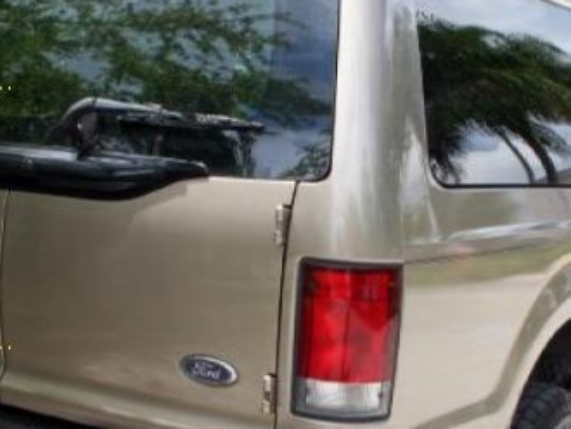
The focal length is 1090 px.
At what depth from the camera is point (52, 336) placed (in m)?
2.91

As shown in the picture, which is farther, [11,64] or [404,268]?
[11,64]

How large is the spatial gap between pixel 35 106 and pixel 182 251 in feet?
2.31

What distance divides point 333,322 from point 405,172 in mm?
435

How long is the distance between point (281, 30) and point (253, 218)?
1.74 ft

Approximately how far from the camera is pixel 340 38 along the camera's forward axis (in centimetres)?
274

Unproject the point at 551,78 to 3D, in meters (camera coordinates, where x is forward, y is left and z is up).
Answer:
(3.63, -0.89, 0.46)

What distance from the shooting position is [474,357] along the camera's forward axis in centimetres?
292

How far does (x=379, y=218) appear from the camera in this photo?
2.60 metres

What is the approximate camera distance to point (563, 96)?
145 inches

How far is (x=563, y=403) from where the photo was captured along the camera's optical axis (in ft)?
11.0

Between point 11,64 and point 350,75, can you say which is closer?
point 350,75

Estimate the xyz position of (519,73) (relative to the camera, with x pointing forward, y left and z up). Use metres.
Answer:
(3.44, -0.74, 0.45)

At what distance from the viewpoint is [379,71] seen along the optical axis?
8.92 ft

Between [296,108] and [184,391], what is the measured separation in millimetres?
758

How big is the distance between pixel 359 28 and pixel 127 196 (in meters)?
0.72

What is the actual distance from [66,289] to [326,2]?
1.00 m

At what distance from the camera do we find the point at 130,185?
2.75m

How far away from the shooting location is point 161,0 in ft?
9.87

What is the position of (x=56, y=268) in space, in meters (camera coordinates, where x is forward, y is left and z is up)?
(2.89, 0.60, -0.14)
